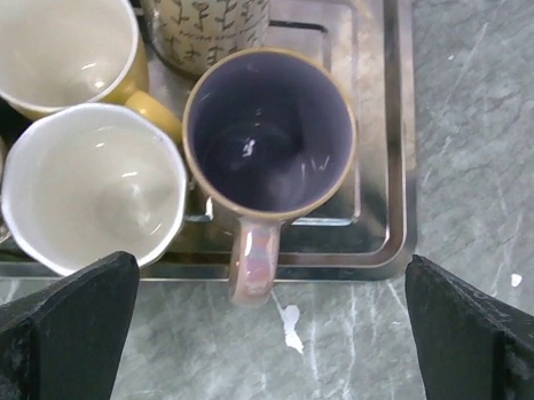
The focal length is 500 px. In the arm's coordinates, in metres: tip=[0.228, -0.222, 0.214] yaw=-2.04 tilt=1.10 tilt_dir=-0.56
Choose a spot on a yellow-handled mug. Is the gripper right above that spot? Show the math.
Yellow-handled mug: pixel (53, 38)
Going straight down, the gripper lands at: (240, 279)
Gap right in the image ≈ -0.108 m
Gap up in the image ≈ 0.134 m
Image right, in the arm's axes = (cos(yaw), sin(yaw)) = (cos(-2.04), sin(-2.04)) = (-0.452, -0.892)
Image up, in the arm's axes = (-sin(yaw), cos(yaw)) = (0.892, -0.452)
Move = gap right * image right + gap up * image up = -0.108 * (-0.452, -0.892) + 0.134 * (0.892, -0.452) = (0.168, 0.036) m
Goal = tip + move = (0.228, -0.222) + (0.168, 0.036) = (0.396, -0.186) m
Length of the move = sqrt(0.168^2 + 0.036^2) = 0.172 m
Lined up (within 0.02 m)? 0.172 >= 0.02, so no
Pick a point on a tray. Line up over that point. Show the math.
Tray: pixel (343, 13)
Going straight down, the gripper lands at: (240, 279)
Gap right in the image ≈ 0.080 m
Gap up in the image ≈ 0.211 m
Image right, in the arm's axes = (cos(yaw), sin(yaw)) = (cos(-2.04), sin(-2.04)) = (-0.452, -0.892)
Image up, in the arm's axes = (-sin(yaw), cos(yaw)) = (0.892, -0.452)
Move = gap right * image right + gap up * image up = 0.080 * (-0.452, -0.892) + 0.211 * (0.892, -0.452) = (0.152, -0.167) m
Goal = tip + move = (0.228, -0.222) + (0.152, -0.167) = (0.380, -0.389) m
Length of the move = sqrt(0.152^2 + (-0.167)^2) = 0.226 m
Lined up already (within 0.02 m)? 0.226 >= 0.02, so no
